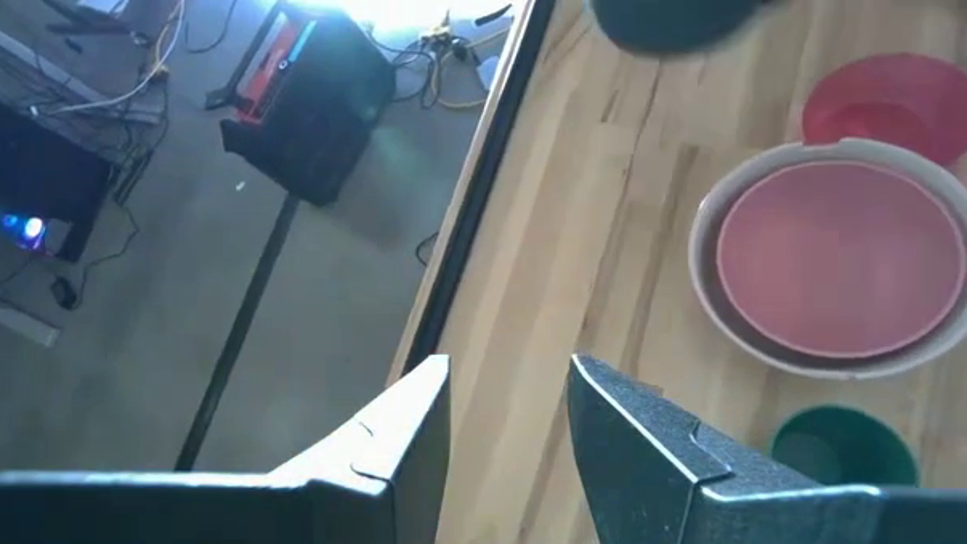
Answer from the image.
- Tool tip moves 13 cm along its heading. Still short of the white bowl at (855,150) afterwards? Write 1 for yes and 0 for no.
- 1
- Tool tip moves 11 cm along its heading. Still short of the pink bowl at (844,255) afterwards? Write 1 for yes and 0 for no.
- 1
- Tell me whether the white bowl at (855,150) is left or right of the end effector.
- right
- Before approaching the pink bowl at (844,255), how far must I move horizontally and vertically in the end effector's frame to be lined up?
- 11.0 in to the right and 2.0 in down
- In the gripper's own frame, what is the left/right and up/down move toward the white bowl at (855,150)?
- 11.1 in to the right and 1.0 in up
